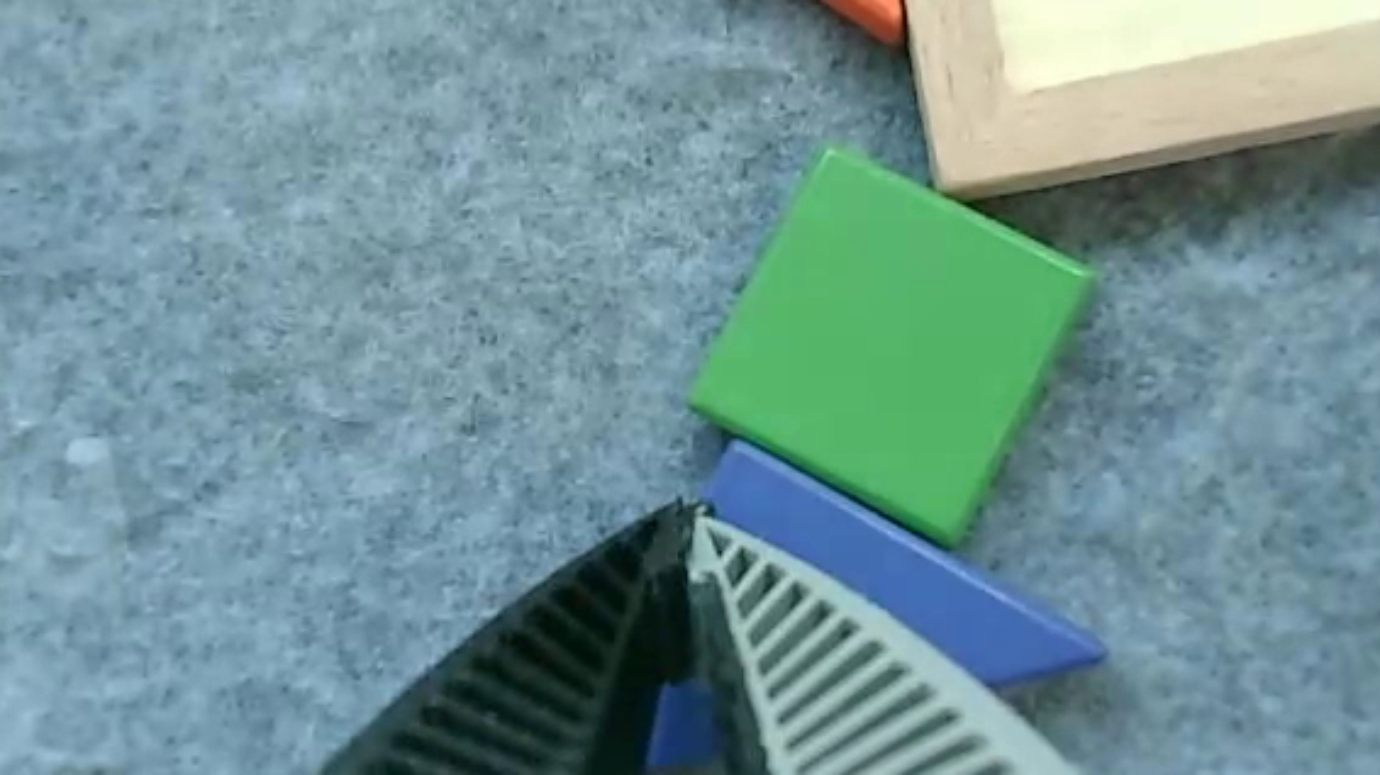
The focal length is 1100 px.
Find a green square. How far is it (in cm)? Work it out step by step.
Position in the image: (883, 352)
Edges: (820, 475), (960, 205)
Apparent size = sqrt((960 - 820)^2 + (475 - 205)^2) = 304 px
Actual size: about 3.5 cm
Distance from the camera = focal length * actual size / apparent size = 1100 * 3.5 / 304 = 12.7 cm
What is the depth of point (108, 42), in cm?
15.1
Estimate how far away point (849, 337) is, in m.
0.13
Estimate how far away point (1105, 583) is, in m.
0.13
